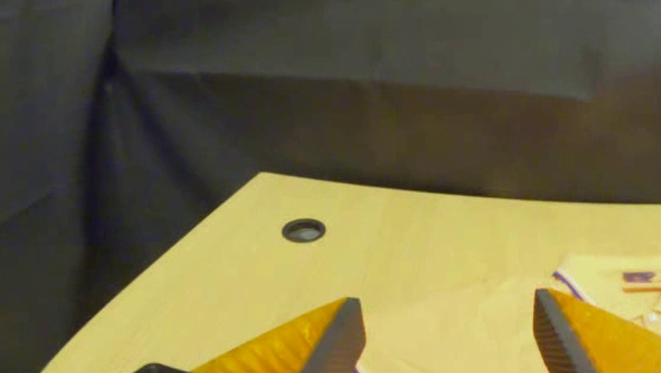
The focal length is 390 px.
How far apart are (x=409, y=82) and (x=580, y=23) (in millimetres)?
263

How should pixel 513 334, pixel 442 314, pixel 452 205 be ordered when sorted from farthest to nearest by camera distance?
1. pixel 452 205
2. pixel 442 314
3. pixel 513 334

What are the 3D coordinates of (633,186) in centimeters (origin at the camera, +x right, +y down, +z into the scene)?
(45.3, 1.6, 44.2)

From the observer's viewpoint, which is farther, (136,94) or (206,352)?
(136,94)

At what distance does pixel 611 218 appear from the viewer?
1.413ft

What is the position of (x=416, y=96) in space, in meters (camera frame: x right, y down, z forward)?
(0.120, -0.144, 0.511)

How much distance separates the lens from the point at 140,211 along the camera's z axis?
0.895 meters

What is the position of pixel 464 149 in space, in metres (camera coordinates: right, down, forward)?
(0.192, -0.059, 0.518)

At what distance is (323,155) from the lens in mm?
621

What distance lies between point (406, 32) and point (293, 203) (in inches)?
12.70

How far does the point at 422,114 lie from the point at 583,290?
0.345 m

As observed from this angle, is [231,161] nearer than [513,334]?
No

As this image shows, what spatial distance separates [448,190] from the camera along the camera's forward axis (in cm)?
55.8

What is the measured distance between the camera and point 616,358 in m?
0.077

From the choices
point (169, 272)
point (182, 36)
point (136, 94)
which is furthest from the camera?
point (136, 94)

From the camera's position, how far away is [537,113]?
1.480 ft

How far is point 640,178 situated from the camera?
432mm

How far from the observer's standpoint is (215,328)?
1.091ft

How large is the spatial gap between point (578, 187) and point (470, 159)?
0.584 ft

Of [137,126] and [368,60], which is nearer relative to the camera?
[368,60]

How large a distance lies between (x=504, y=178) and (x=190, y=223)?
67.5 cm

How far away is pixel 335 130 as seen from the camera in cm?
59.1

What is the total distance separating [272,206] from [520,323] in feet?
1.225
